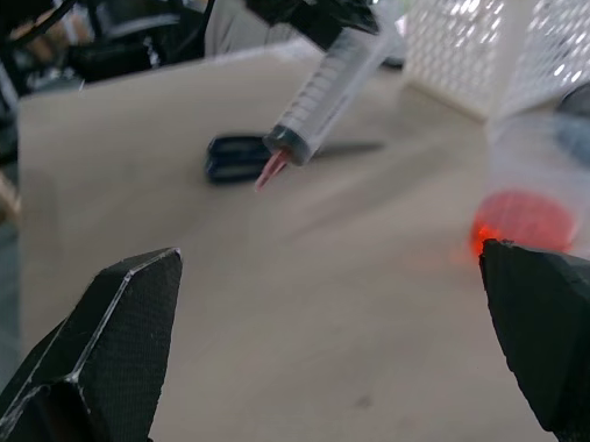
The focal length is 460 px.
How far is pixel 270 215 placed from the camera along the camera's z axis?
343 mm

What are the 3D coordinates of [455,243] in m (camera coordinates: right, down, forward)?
(0.105, 0.015, 0.304)

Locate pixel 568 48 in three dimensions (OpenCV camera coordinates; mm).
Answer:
(230, -146, 395)

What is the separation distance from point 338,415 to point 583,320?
0.168 metres

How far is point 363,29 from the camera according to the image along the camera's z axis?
0.292 m

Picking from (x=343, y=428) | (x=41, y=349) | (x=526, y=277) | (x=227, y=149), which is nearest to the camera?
(x=41, y=349)

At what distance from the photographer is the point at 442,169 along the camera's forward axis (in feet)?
1.212

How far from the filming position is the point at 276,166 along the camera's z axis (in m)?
0.356

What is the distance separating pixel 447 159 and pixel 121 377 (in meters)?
0.353

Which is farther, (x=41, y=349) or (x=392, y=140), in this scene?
(x=392, y=140)

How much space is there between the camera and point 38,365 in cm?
6.0

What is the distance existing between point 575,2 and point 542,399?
1.314 feet

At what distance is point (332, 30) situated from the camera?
0.295 m

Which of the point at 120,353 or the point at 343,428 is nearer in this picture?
the point at 120,353

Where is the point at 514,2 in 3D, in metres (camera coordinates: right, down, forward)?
(0.169, -0.168, 0.361)

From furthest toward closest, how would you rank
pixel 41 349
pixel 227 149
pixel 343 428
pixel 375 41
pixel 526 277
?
pixel 227 149 > pixel 375 41 > pixel 343 428 > pixel 526 277 > pixel 41 349

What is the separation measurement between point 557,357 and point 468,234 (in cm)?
24.7

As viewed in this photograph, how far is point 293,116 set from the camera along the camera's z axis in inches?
11.95

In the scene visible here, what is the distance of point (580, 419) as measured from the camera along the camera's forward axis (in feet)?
0.227

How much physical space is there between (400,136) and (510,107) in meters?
0.096

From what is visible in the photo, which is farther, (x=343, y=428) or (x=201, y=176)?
(x=201, y=176)

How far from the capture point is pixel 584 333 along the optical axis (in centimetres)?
6.8

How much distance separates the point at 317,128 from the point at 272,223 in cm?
7.6
